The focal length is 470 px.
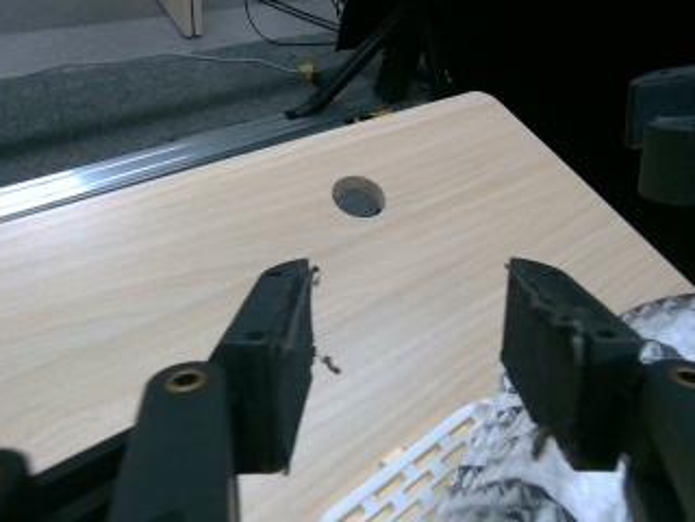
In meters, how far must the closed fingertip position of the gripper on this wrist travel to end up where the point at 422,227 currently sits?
0.314

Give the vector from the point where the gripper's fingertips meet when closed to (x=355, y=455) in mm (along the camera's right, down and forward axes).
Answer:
(-11, 116, 186)

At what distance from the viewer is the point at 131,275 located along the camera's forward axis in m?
0.341

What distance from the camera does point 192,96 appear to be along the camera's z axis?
139.5cm

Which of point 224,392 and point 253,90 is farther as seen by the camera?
point 253,90

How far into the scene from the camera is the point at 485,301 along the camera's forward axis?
387mm

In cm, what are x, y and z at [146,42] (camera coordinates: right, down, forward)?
(-62.0, -67.7, 149.0)

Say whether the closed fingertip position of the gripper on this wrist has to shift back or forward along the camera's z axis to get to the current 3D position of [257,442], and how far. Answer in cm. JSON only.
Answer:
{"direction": "back", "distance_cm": 3.6}

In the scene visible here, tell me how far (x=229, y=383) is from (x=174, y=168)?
1.248 meters

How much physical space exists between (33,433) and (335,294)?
203 mm

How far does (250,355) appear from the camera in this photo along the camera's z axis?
0.073 metres

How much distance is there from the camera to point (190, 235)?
36.9 cm

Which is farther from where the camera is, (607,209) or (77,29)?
(77,29)

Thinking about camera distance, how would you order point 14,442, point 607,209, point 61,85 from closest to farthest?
point 14,442 → point 607,209 → point 61,85

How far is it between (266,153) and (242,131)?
978 mm

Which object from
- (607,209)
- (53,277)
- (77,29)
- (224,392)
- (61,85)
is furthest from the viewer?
(77,29)

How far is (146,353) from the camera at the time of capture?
1.022 feet

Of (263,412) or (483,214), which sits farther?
(483,214)

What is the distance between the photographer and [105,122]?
4.182 feet

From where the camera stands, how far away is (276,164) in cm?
42.9

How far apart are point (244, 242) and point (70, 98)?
1205 millimetres

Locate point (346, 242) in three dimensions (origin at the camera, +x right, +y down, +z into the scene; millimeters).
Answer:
(0, -15, 394)

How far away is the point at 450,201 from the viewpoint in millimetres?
445

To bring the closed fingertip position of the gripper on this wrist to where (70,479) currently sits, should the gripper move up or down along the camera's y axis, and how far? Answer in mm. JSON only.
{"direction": "down", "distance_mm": 20}

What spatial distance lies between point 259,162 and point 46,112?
3.671ft

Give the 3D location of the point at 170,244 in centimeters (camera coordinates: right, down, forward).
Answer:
(-13.2, -1.2, 36.1)

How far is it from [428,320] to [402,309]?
2.2cm
